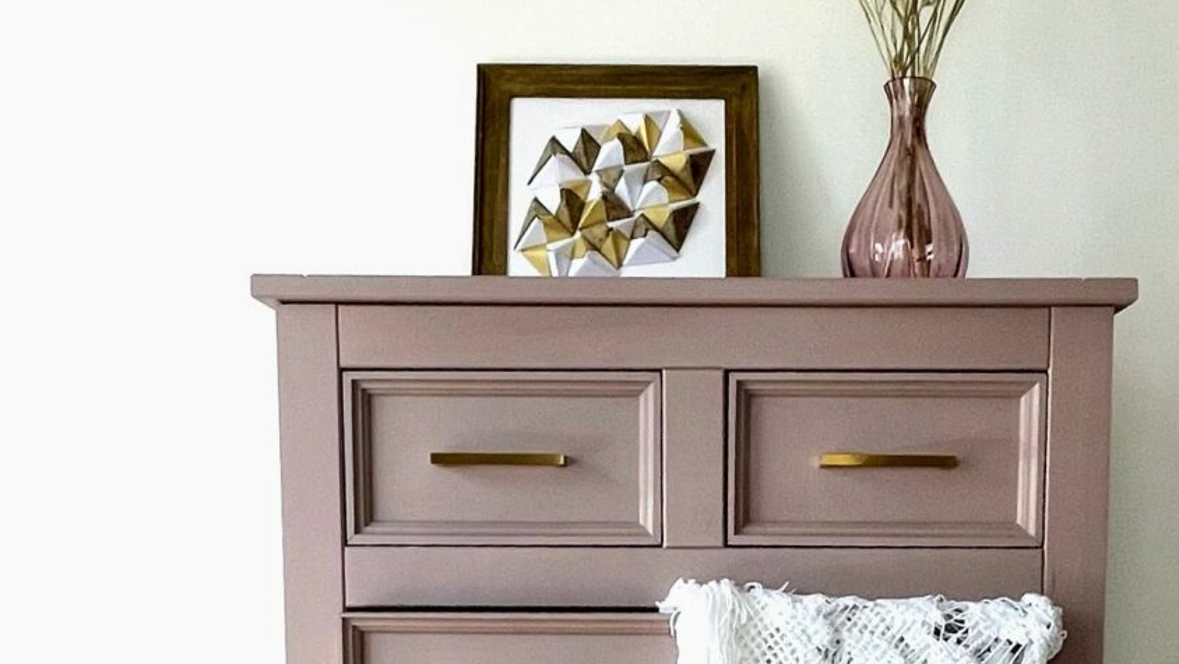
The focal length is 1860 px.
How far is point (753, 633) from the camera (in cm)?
191.8
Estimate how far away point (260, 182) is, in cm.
235.0
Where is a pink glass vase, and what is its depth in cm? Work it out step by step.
Position in the image: (905, 203)
Opposite edges: (903, 278), (910, 76)
Span in the image = √((910 − 903)² + (278 − 76)²) = 202 px
Real span ≈ 23.4 cm
Distance = focal length × real span / span in the image = 1860 × 23.4 / 202 = 215.5 cm
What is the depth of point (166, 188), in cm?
234.8
